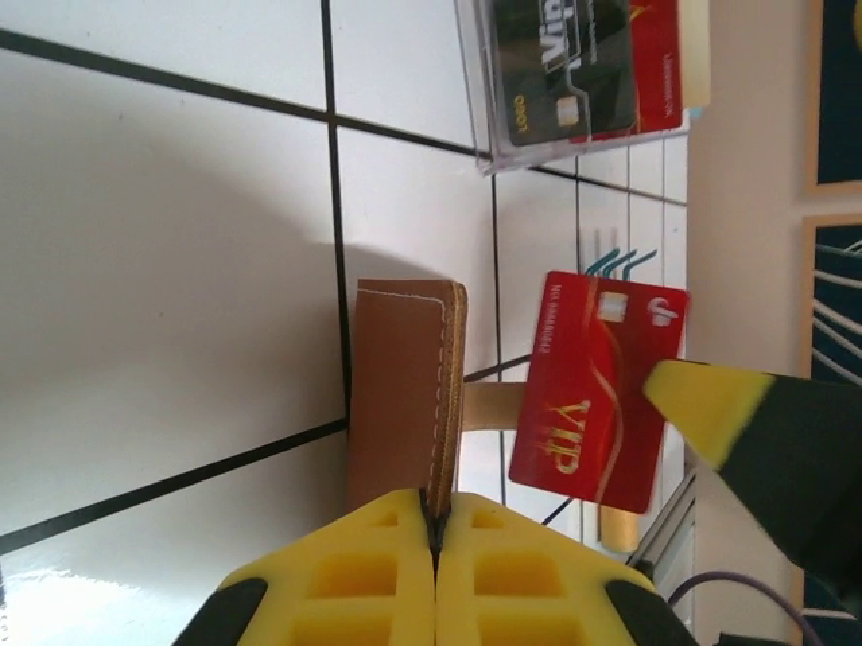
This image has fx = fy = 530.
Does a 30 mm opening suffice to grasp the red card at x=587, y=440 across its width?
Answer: no
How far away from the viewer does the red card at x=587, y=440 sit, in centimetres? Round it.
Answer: Roughly 20 cm.
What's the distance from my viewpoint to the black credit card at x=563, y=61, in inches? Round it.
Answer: Somewhere near 9 in.
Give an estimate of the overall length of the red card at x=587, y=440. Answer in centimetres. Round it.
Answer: Roughly 8 cm.
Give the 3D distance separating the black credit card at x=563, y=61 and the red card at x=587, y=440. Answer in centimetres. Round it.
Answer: It comes to 16 cm.
